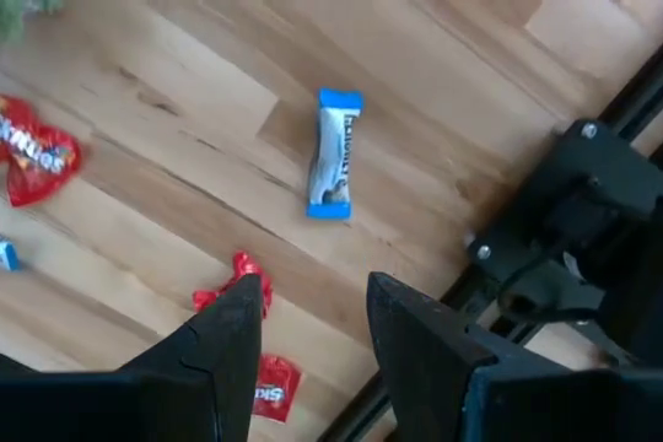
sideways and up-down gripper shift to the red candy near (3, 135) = Left: 8 in / up: 1 in.
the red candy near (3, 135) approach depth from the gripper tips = 7 in.
